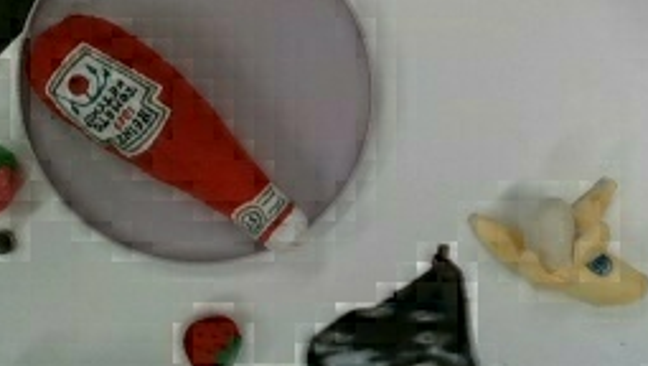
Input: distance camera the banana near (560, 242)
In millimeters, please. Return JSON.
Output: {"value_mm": 570}
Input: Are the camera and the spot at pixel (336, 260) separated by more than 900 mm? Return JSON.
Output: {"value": false}
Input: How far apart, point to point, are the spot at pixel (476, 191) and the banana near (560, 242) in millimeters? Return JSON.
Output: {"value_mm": 73}
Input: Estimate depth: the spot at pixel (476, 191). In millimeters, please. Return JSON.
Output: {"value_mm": 584}
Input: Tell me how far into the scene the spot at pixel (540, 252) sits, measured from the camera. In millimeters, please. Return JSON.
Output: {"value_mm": 575}
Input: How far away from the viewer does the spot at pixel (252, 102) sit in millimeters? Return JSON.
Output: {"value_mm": 587}
